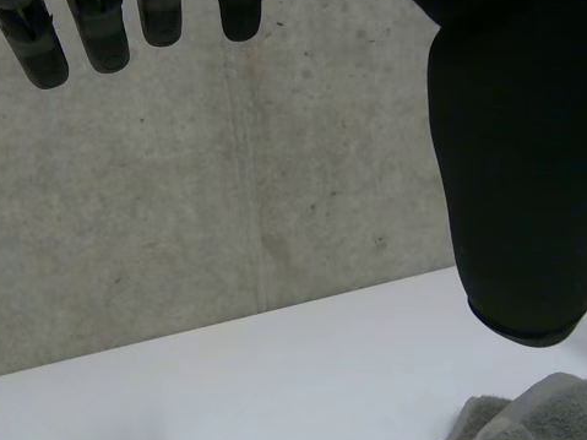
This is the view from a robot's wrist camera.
> Does the spot at 235,142 or the spot at 382,391 sit farther from the camera?
The spot at 235,142 is farther.
> Can you tell how far the spot at 118,264 is from the camera? (Unit: cm) A rough figure will do.
Close to 67cm.
> depth from camera for the spot at 510,433
(Unit: cm) A rough figure will do.
36cm.
> depth of the spot at 104,380
(Unit: cm) A rough figure will do.
Around 60cm.
> What's the depth of the spot at 134,367 in this frame? (Unit: cm) A rough figure will do.
Estimated at 63cm.
> I'd like to know the distance between the spot at 77,337 and the spot at 235,142. (Unit: cm) A rough figure will do.
36cm
> The spot at 77,337 is how far from the camera? (Unit: cm) A rough figure will do.
It's roughly 67cm from the lens.
